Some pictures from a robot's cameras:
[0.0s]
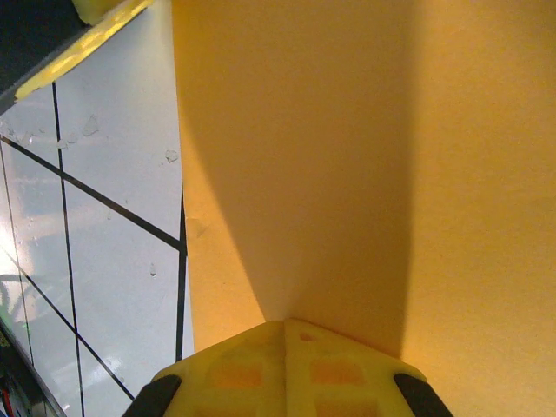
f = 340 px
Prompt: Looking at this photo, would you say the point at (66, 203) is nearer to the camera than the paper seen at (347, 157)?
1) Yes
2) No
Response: 2) No

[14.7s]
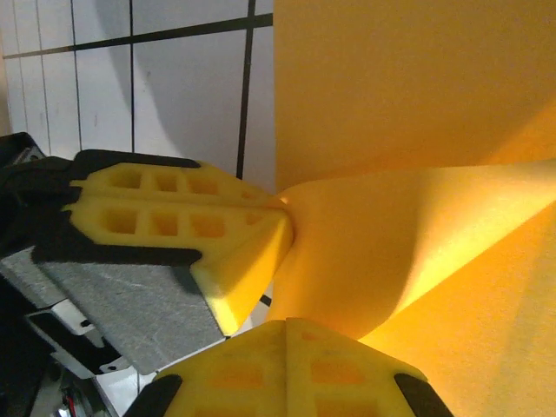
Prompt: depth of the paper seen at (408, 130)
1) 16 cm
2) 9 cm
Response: 2) 9 cm

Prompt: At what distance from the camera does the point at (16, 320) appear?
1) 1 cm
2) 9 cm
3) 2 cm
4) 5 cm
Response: 2) 9 cm

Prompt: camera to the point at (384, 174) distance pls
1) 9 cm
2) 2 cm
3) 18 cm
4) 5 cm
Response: 1) 9 cm

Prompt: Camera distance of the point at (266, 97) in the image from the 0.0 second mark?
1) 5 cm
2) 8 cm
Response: 2) 8 cm

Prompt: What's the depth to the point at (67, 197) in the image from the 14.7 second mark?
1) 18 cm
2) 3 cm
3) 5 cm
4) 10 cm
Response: 4) 10 cm

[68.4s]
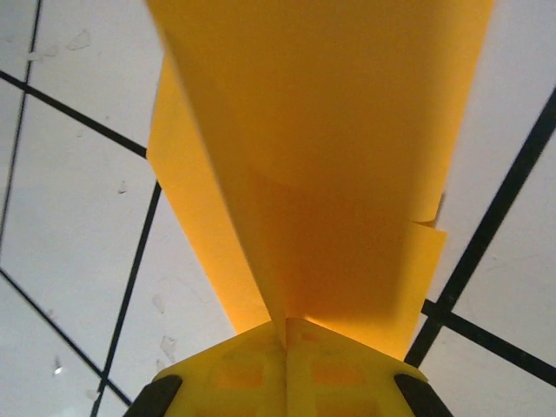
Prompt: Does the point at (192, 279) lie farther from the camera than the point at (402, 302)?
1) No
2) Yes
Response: 2) Yes

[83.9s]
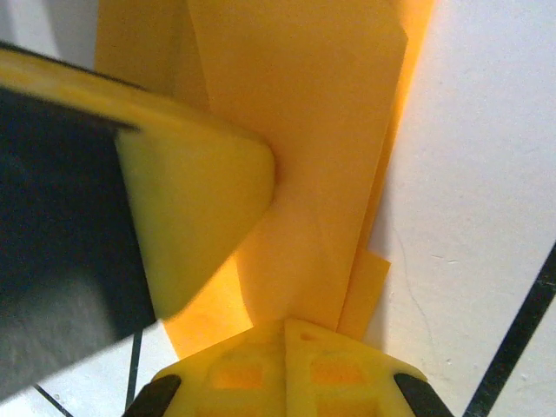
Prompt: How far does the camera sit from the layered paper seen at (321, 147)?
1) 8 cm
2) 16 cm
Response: 1) 8 cm

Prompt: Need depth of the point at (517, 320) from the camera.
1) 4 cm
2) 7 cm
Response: 2) 7 cm

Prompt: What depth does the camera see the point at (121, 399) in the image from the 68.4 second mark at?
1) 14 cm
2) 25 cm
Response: 1) 14 cm

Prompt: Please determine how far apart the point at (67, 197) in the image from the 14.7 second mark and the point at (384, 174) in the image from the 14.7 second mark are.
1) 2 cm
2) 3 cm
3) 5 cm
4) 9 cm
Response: 4) 9 cm

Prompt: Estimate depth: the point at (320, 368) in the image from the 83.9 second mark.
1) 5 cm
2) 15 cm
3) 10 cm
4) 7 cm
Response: 4) 7 cm

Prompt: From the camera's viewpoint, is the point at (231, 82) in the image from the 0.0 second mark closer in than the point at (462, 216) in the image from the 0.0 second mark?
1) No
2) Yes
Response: 1) No

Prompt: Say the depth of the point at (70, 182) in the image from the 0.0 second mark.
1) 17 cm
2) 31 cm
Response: 1) 17 cm

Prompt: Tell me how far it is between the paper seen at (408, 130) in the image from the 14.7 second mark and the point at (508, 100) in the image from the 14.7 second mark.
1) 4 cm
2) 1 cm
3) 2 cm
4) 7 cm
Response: 3) 2 cm

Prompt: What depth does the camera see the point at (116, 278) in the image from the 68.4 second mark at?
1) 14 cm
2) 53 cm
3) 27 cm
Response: 1) 14 cm

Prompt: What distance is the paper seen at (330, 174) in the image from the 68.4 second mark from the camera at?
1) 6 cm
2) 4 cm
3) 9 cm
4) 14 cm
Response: 3) 9 cm

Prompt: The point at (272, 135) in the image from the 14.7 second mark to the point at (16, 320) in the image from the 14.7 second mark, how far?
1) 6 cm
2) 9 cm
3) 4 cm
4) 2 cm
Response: 2) 9 cm

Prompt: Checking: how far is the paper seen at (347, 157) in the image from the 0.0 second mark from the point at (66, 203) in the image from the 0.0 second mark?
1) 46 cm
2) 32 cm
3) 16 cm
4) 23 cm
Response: 3) 16 cm

